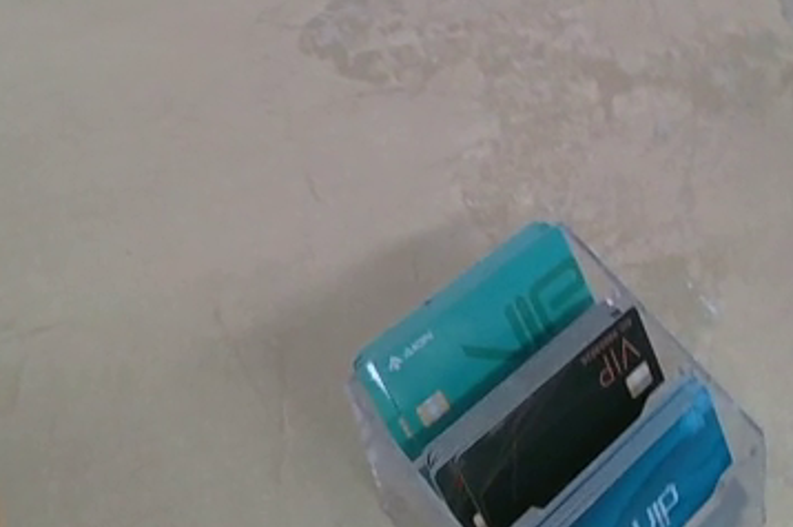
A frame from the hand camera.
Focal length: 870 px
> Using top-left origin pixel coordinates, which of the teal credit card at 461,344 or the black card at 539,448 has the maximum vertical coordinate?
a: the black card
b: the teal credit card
a
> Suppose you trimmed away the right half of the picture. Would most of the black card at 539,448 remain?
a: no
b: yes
a
